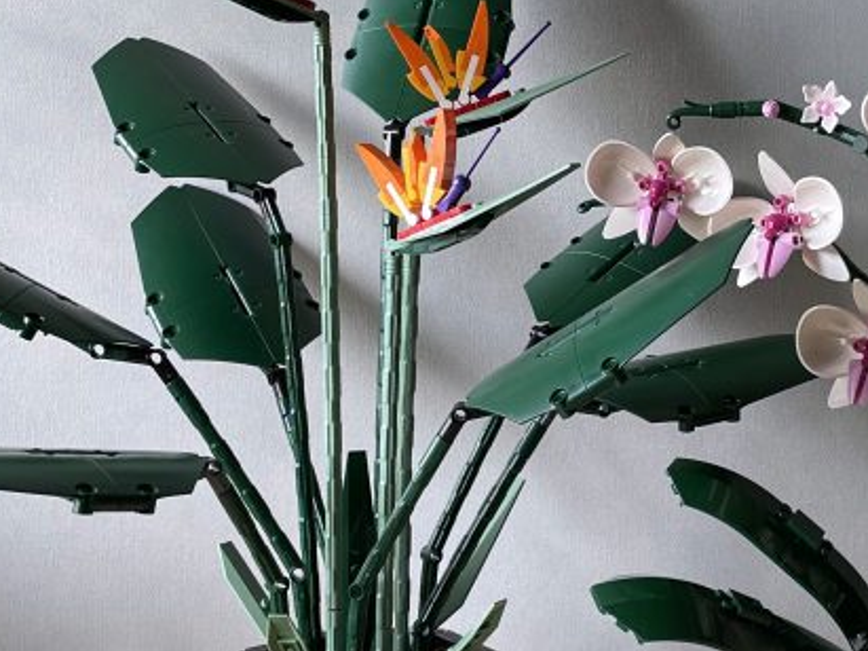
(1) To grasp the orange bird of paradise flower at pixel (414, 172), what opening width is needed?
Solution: 5.3 cm
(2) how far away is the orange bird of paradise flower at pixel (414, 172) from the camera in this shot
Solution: The depth is 96.4 cm.
